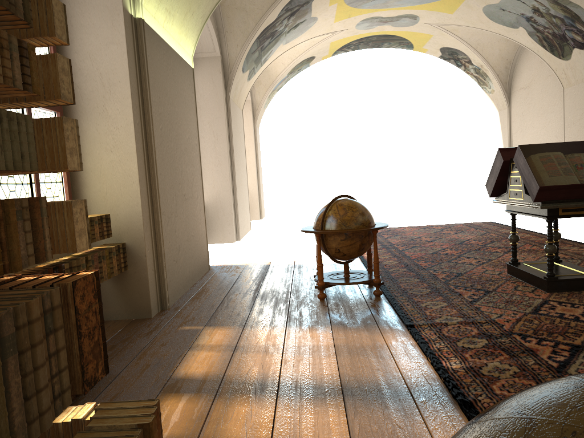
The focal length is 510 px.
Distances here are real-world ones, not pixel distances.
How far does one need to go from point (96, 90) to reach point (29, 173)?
13.8 feet

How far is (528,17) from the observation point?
52.7 ft

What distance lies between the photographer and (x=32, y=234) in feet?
7.34

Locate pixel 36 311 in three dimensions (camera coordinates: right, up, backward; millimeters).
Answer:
(-1099, -355, -2173)

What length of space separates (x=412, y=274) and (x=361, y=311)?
223cm

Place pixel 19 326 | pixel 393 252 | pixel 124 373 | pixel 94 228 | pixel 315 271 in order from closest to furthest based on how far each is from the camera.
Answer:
pixel 19 326 → pixel 124 373 → pixel 94 228 → pixel 315 271 → pixel 393 252

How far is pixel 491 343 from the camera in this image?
4843mm

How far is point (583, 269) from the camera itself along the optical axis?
7.05m

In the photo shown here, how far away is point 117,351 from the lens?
544 cm

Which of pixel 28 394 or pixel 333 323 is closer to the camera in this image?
pixel 28 394

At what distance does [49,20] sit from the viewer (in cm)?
246

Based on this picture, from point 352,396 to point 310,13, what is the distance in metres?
14.5

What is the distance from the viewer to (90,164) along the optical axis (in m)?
6.54

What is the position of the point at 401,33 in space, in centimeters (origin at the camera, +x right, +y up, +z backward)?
(457, 814, -2104)

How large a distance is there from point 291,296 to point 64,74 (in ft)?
17.6

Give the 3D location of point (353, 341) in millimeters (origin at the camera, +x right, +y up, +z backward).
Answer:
(635, -1168, -5236)

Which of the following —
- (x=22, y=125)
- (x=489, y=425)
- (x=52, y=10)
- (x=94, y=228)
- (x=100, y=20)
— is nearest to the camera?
(x=489, y=425)

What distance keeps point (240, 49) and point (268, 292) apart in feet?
28.5

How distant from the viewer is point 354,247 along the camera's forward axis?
7.04 meters

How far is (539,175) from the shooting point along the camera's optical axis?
20.7 ft

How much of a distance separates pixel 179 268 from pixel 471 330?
14.8 ft

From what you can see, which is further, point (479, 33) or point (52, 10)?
point (479, 33)

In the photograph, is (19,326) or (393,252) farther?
(393,252)
